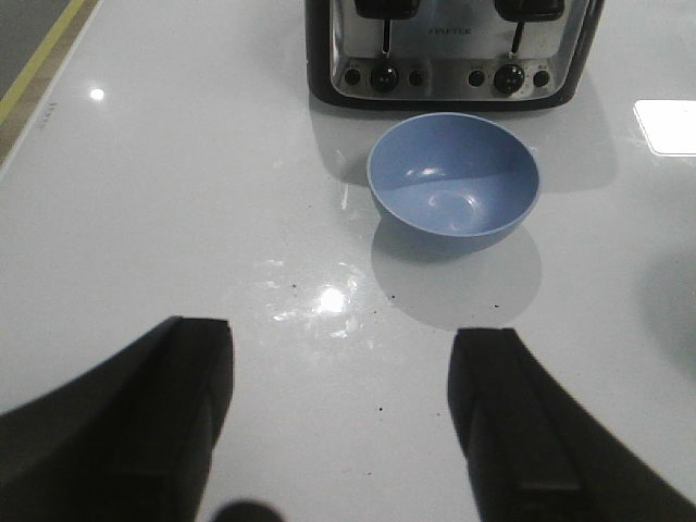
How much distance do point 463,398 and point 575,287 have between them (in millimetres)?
350

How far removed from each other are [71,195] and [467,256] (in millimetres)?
355

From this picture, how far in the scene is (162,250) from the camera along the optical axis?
1.462ft

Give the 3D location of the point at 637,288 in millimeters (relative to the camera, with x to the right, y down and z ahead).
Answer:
(223, 40, 414)

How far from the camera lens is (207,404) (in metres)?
0.09

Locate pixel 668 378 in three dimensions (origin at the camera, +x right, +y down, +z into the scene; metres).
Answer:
(0.219, 0.098, 0.369)

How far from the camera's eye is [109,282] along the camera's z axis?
0.43m

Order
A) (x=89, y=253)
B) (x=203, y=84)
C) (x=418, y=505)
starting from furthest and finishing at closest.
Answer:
(x=203, y=84), (x=89, y=253), (x=418, y=505)

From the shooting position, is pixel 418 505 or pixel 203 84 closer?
pixel 418 505

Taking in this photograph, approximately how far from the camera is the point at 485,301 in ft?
1.35

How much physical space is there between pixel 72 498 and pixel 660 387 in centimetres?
39.2

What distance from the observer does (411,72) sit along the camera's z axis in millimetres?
500

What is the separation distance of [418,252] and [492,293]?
0.07 metres

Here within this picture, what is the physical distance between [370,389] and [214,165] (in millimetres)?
262

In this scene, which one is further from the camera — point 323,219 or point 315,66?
point 315,66

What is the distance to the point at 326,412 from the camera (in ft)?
1.18

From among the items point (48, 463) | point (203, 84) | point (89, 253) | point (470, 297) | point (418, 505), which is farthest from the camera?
point (203, 84)

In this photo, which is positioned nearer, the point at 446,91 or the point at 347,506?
the point at 347,506

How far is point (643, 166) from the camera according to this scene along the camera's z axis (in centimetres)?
49.4

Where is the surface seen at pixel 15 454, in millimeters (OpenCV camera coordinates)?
(-42, 27, 67)

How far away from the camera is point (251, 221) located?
1.521ft

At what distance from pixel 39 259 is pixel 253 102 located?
0.828 ft

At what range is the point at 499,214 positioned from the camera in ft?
1.44
